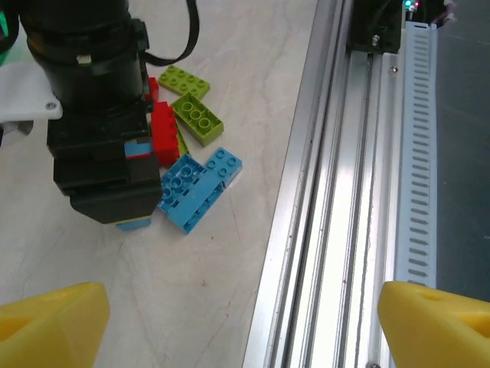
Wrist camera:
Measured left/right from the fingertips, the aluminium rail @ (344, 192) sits 0.117 m to the right.
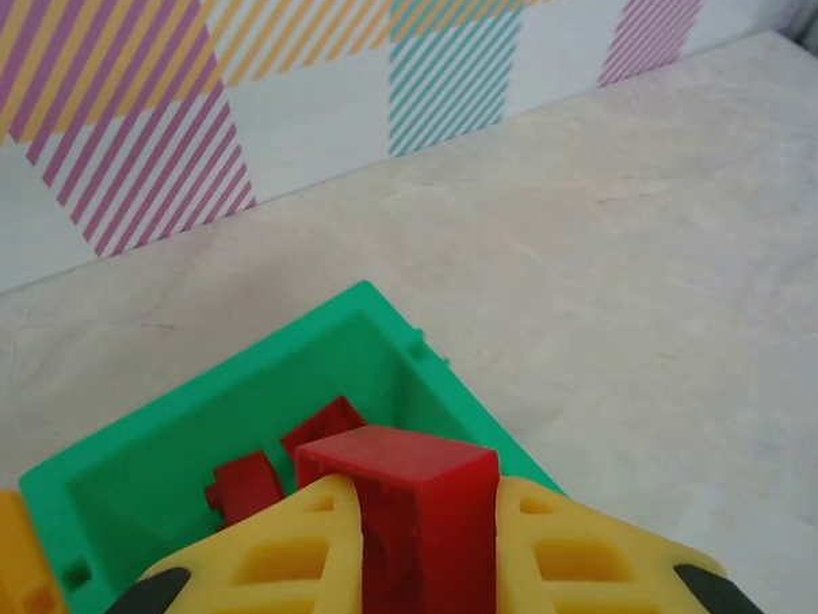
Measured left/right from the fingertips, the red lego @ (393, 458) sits 0.006 m to the left.
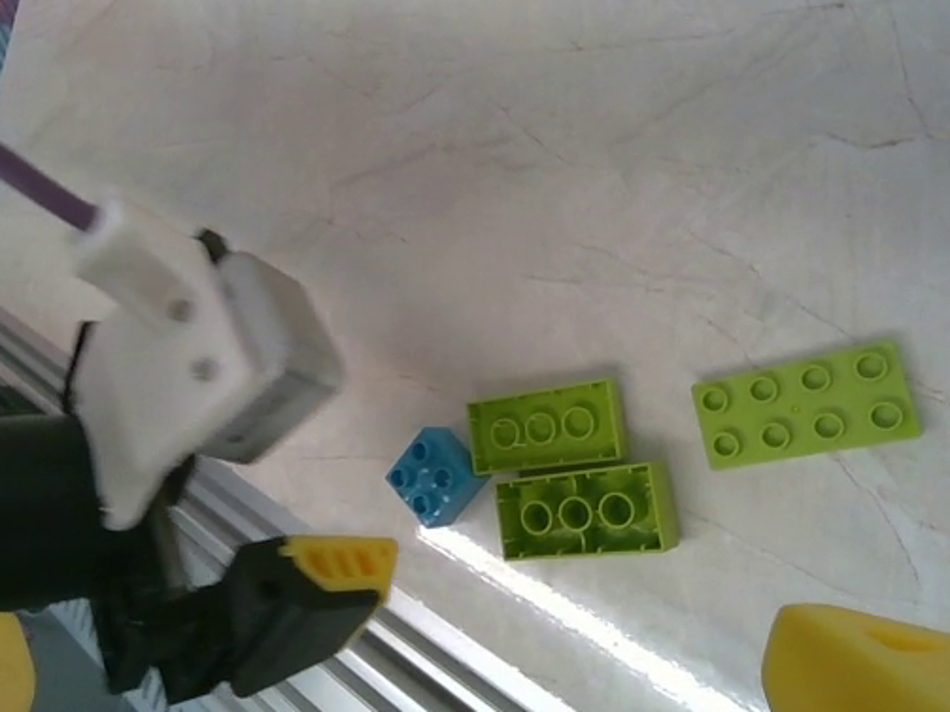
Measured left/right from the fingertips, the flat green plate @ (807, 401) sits 0.140 m to the right.
